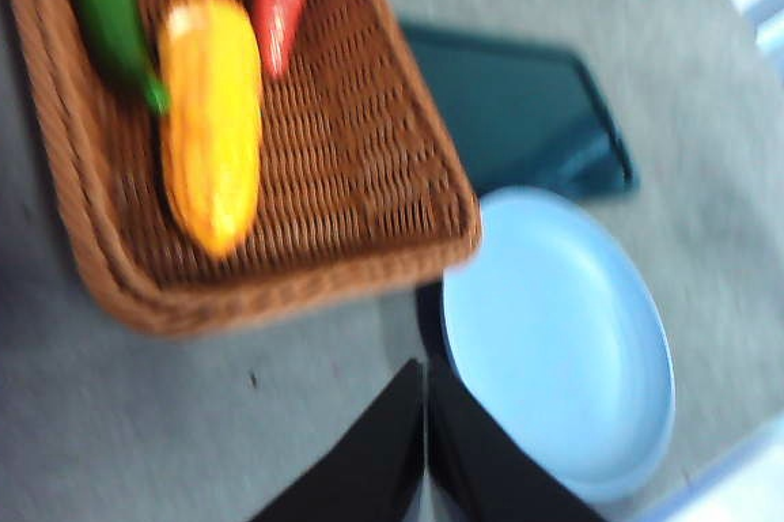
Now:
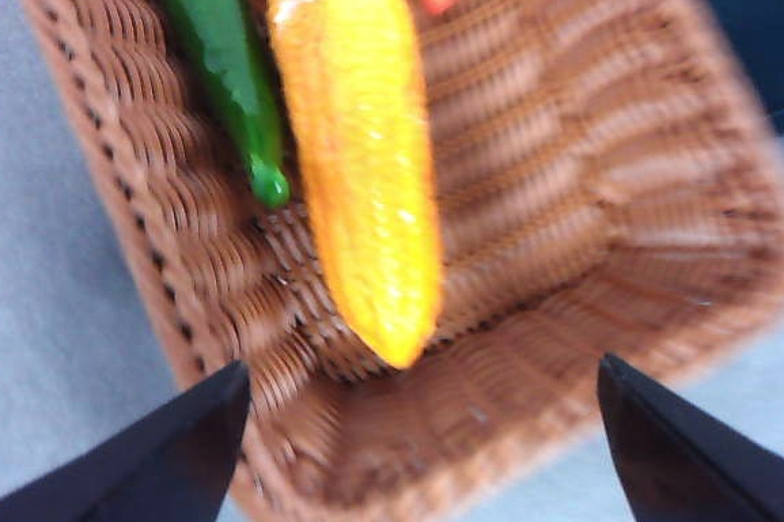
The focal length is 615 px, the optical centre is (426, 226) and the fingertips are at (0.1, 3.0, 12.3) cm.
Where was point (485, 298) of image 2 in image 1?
[277, 247]
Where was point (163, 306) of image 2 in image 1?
[62, 143]
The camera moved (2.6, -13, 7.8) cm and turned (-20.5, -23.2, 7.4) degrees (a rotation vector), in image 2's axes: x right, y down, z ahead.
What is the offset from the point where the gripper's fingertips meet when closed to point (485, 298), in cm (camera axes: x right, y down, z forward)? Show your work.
Match in image 1: (277, 247)
Lens distortion: small
Without the rotation = (277, 247) rotated by (20.5, 23.2, -7.4) degrees = (520, 22)
Shift in y = 22 - 298 = -276 px
Pixels from centre = 22 - 226 = -204 px
Depth = (focal length * move down - pixels from centre * move ahead) / shift = (615 * (-13) - (-204) * 7.8) / (-276) = (-7995 - (-1591.2)) / (-276) = -6403.8 / (-276) = 23.2 cm
Right of the camera = (x - centre x) * depth / focal length = (485 - 426) * 23.2 / 615 = 2.2 cm
Down from the camera = (y - centre y) * depth / focal length = (298 - 226) * 23.2 / 615 = 2.7 cm
Offset = (right, down, depth) - fingertips = (2.2, 2.7, 23.2) - (0.1, 3.0, 12.3) = (2.1, -0.3, 10.9) cm
Between the fingers? no
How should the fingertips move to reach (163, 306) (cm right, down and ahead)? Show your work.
Match in image 1: (62, 143)
Lens distortion: small
Without the rotation = (62, 143) rotated by (20.5, 23.2, -7.4) degrees = (307, -42)
Shift in y = -42 - 306 = -348 px
Pixels from centre = -42 - 226 = -268 px
Depth = (focal length * move down - pixels from centre * move ahead) / shift = (615 * (-13) - (-268) * 7.8) / (-348) = (-7995 - (-2090.4)) / (-348) = -5904.6 / (-348) = 17.0 cm
Right of the camera = (x - centre x) * depth / focal length = (163 - 426) * 17.0 / 615 = -7.3 cm
Down from the camera = (y - centre y) * depth / focal length = (306 - 226) * 17.0 / 615 = 2.2 cm
Offset = (right, down, depth) - fingertips = (-7.3, 2.2, 17.0) - (0.1, 3.0, 12.3) = (-7.4, -0.8, 4.7) cm
Between the fingers? no
